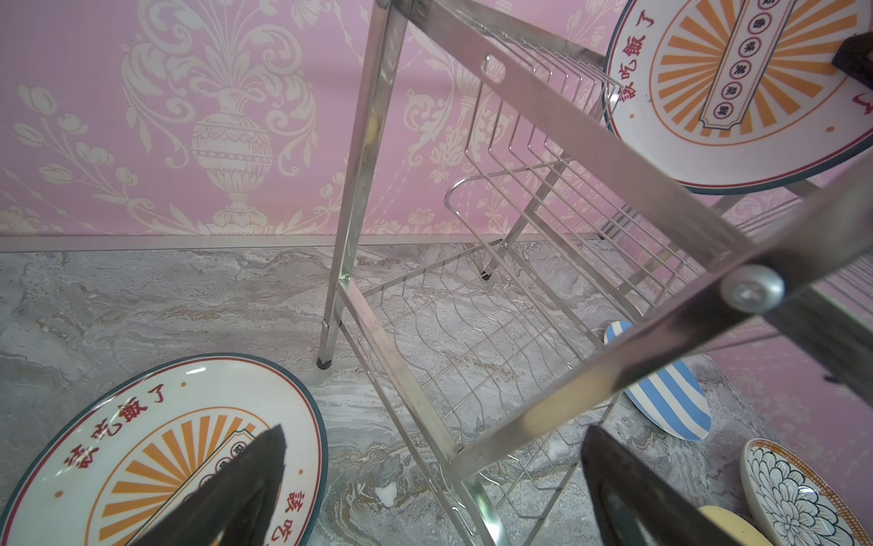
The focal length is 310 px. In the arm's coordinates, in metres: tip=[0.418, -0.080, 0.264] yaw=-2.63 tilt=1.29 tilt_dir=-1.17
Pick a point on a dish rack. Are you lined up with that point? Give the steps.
Dish rack: at (495, 374)
Spot straight below the gripper: (329, 544)
Error right in the image ≈ 0.187 m
Error up in the image ≈ 0.180 m
Image right, in the arm's axes = (cos(yaw), sin(yaw)) = (cos(-2.63), sin(-2.63)) = (-0.872, -0.490)
Image up, in the arm's axes = (-sin(yaw), cos(yaw)) = (0.490, -0.872)
Move = error right * image right + error up * image up = 0.187 * (-0.872, -0.490) + 0.180 * (0.490, -0.872) = (-0.075, -0.249) m
Target = tip + move = (0.418, -0.080) + (-0.075, -0.249) = (0.343, -0.329) m
Distance to move = sqrt((-0.075)^2 + (-0.249)^2) = 0.260 m
Lined up (within 0.02 m)? 0.260 >= 0.02, so no
